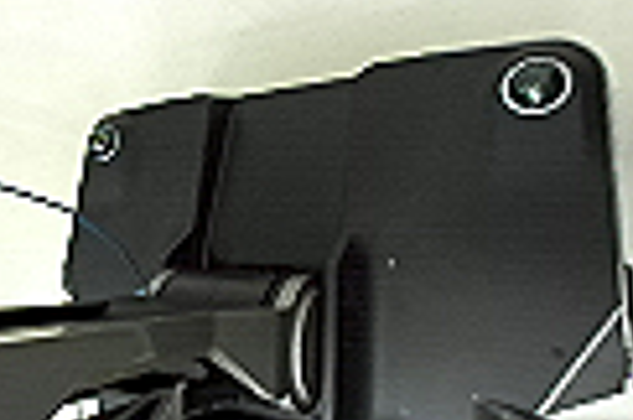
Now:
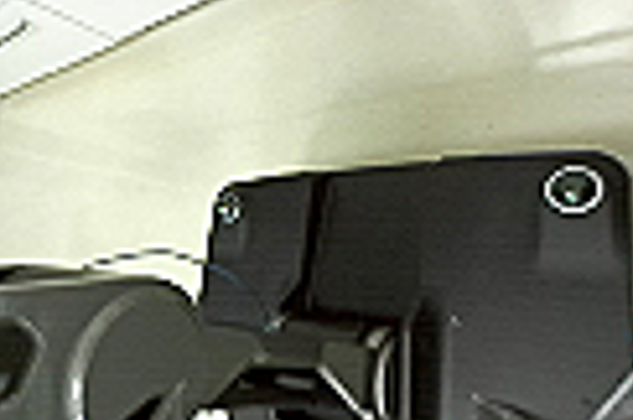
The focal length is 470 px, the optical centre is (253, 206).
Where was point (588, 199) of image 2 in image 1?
[556, 95]
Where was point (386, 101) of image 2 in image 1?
[300, 24]
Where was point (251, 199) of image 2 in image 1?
[132, 131]
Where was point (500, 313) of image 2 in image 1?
[447, 248]
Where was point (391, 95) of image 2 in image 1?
[306, 18]
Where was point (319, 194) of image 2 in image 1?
[219, 123]
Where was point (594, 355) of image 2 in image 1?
[564, 292]
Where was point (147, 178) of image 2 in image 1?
[18, 127]
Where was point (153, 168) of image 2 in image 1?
[24, 115]
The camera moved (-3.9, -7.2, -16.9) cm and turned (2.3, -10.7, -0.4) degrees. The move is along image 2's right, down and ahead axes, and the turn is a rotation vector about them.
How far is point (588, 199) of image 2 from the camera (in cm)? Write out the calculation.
Match in image 1: (556, 95)
Lens distortion: small
Corrected for the turn = (556, 95) rotated by (-2.3, 10.7, 0.4) degrees = (696, 102)
Disparity in x = 696 − 588 = 108 px
Pixels from centre = 696 − 253 = 443 px
Depth = (focal length × move right − pixels from centre × move ahead) / disparity = (470 × (-3.9) − 443 × (-16.9)) / 108 = (-1833 − (-7486.7)) / 108 = 5653.7 / 108 = 52.3 cm
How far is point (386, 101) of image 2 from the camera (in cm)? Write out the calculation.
Match in image 1: (300, 24)
Lens distortion: small
Corrected for the turn = (300, 24) rotated by (-2.3, 10.7, 0.4) degrees = (391, 40)
Disparity in y = 40 − 101 = -61 px
Pixels from centre = 40 − 206 = -166 px
Depth = (focal length × move down − pixels from centre × move ahead) / disparity = (470 × (-7.2) − (-166) × (-16.9)) / (-61) = (-3384 − 2805.4) / (-61) = -6189.4 / (-61) = 101.5 cm
